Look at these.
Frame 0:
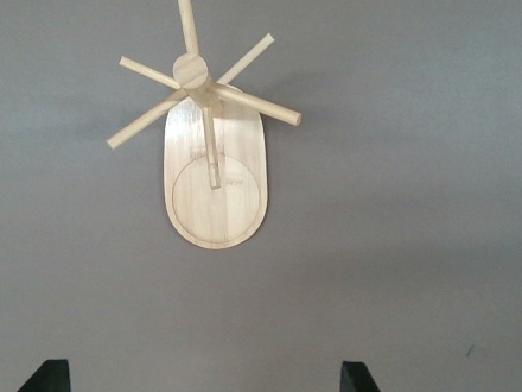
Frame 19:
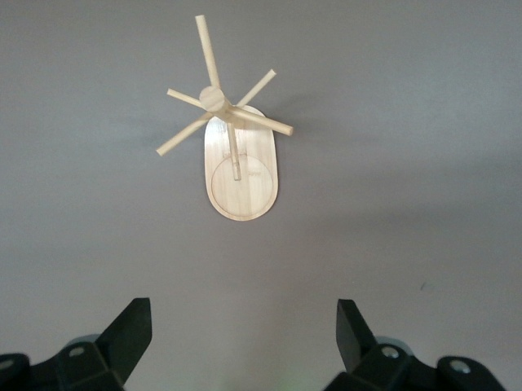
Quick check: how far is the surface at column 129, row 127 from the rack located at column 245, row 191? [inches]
9.9 inches.

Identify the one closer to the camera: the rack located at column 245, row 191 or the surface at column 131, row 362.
The surface at column 131, row 362.

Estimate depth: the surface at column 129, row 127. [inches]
23.6 inches.

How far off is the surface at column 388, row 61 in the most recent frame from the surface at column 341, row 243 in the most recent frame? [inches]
13.9 inches.

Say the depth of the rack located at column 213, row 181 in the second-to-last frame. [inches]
17.2 inches.

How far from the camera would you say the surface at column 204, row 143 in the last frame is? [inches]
23.7 inches.

